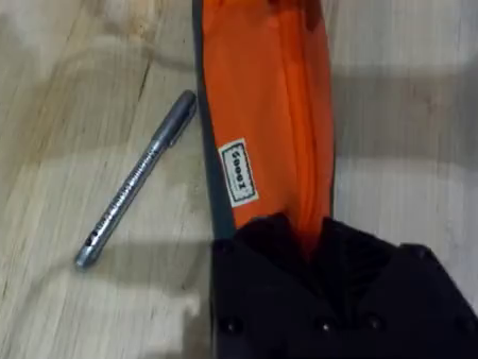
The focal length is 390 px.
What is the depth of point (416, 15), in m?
0.303
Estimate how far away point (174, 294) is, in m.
0.253
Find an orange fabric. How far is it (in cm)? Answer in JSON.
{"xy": [265, 126], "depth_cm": 20.3}
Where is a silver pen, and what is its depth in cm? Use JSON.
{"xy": [132, 182], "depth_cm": 26.3}
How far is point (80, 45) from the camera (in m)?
0.297
